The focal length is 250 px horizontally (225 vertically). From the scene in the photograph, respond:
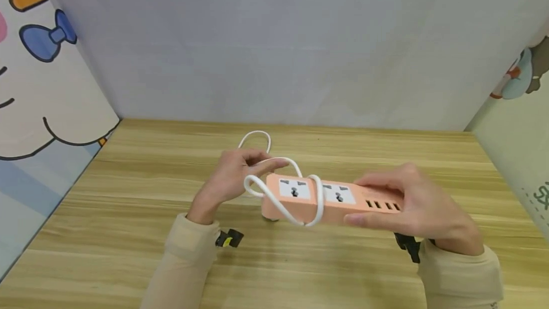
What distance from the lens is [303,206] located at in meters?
0.26

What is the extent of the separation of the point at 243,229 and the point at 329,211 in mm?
296

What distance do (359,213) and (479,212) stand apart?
45.1 centimetres

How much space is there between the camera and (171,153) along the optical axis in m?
0.66

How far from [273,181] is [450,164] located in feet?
1.76

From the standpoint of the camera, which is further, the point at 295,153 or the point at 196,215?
the point at 295,153

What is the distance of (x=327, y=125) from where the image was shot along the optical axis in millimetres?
755

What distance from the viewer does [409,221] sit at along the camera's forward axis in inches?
10.11

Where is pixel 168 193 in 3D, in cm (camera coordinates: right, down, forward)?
(-24.5, 9.8, 57.3)

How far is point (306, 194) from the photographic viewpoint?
0.27m

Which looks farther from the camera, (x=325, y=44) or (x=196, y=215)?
(x=325, y=44)

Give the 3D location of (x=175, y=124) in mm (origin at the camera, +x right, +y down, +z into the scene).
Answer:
(-295, -100, 750)

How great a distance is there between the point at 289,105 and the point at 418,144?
0.35 m

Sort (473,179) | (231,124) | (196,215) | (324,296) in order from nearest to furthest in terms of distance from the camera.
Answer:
(196,215) < (324,296) < (473,179) < (231,124)

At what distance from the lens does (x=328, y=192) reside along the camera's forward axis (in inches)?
11.19

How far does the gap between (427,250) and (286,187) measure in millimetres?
196

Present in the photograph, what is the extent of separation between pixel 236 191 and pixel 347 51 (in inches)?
18.90

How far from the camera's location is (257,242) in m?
0.50

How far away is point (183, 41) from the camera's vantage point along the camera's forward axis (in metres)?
0.62

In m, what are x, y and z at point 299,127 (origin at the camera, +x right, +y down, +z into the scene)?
(0.072, -0.087, 0.755)

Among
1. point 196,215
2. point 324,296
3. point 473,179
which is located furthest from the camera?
point 473,179

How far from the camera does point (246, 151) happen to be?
1.271 ft

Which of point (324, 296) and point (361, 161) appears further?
point (361, 161)
